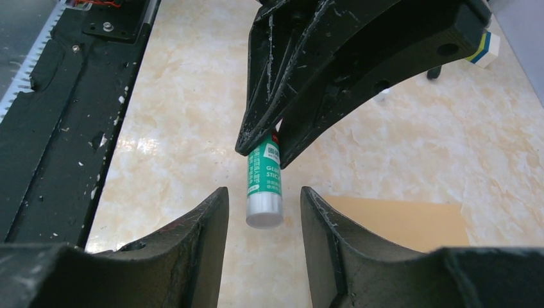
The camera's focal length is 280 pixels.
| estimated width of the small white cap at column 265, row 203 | 1.8cm. |
